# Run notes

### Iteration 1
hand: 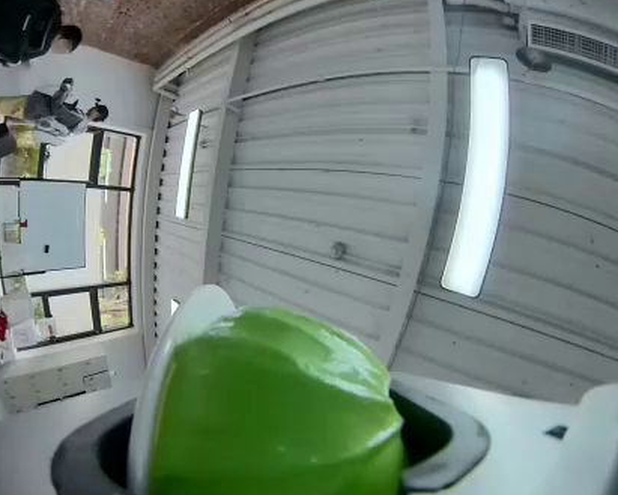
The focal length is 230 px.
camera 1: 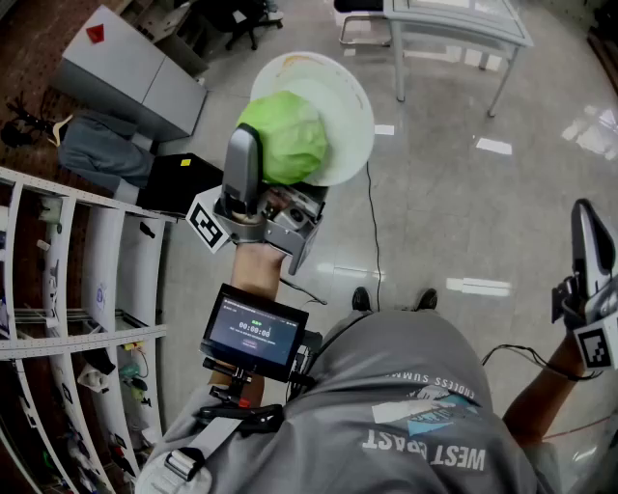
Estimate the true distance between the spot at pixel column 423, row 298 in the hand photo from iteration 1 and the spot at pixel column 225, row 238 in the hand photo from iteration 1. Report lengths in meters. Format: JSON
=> {"answer_m": 2.05}

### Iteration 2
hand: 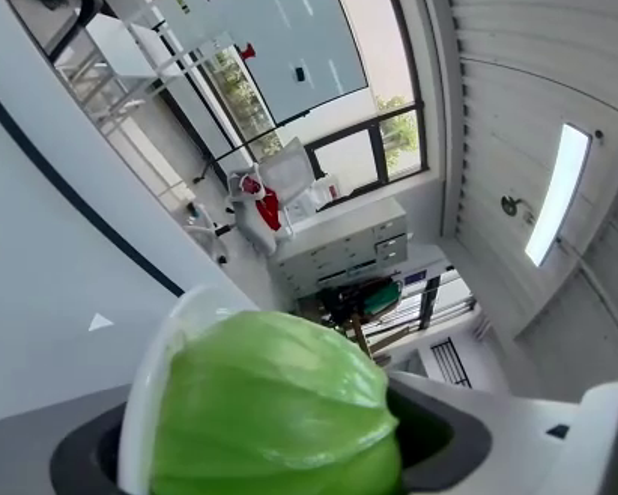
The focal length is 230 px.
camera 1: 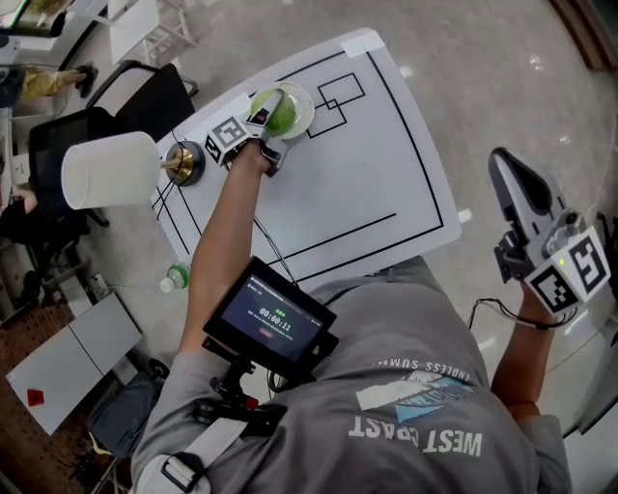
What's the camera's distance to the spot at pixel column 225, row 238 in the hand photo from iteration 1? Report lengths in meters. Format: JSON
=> {"answer_m": 2.48}
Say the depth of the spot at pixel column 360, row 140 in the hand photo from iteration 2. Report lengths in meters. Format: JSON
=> {"answer_m": 2.75}
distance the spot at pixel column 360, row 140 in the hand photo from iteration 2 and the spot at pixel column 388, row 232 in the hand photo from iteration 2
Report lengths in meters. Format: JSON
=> {"answer_m": 1.19}
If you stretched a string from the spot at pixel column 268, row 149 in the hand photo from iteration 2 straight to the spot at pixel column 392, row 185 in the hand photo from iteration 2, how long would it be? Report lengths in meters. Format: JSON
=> {"answer_m": 1.75}
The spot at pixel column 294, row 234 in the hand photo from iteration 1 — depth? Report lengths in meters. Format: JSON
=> {"answer_m": 2.02}
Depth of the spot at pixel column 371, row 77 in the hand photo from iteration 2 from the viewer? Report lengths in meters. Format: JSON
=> {"answer_m": 2.30}
